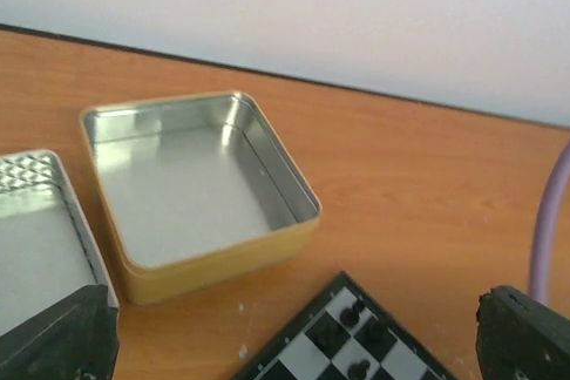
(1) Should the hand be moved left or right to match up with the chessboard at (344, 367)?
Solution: Right.
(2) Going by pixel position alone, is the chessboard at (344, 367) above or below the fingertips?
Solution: Below.
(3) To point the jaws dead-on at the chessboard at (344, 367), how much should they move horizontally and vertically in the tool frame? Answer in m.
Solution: 0.039 m to the right, then 0.245 m down.
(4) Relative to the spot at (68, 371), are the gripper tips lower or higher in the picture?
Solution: Higher.
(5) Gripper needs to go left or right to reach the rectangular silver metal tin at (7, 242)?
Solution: Left.
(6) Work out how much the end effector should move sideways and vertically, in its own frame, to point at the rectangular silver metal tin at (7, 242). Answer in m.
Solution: 0.238 m to the left, then 0.154 m down.
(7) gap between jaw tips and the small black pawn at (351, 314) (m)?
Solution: Around 0.330 m.
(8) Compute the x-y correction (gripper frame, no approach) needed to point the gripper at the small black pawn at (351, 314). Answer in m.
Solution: 0.048 m to the right, then 0.229 m down.
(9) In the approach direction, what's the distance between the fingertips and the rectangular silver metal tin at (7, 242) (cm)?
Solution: Around 23.3 cm.
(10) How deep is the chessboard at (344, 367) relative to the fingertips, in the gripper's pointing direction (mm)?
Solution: Around 191 mm.
